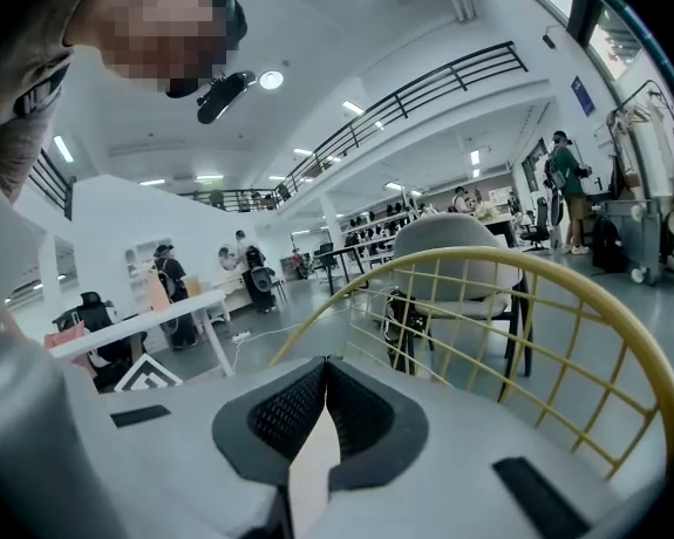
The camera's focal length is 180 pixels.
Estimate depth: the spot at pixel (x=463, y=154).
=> 3.58m
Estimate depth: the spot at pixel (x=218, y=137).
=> 4.25m
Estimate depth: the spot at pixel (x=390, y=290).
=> 2.45m
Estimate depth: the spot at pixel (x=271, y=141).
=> 5.26m
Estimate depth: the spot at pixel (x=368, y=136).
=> 3.48m
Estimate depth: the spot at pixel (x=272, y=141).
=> 5.29m
